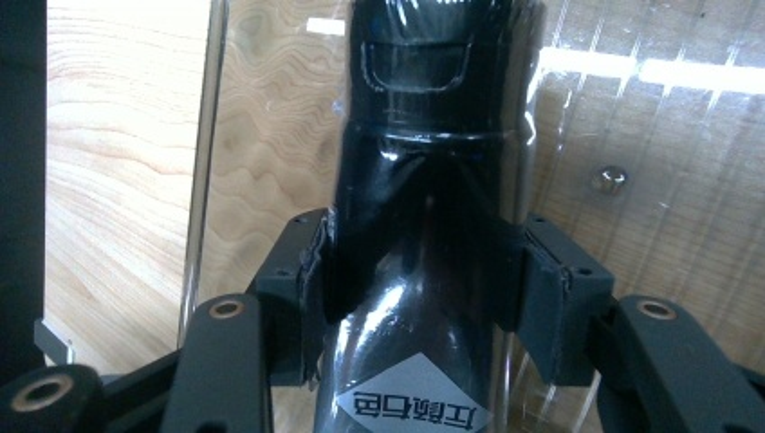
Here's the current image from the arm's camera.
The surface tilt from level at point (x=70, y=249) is 0 degrees.
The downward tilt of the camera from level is 61 degrees.
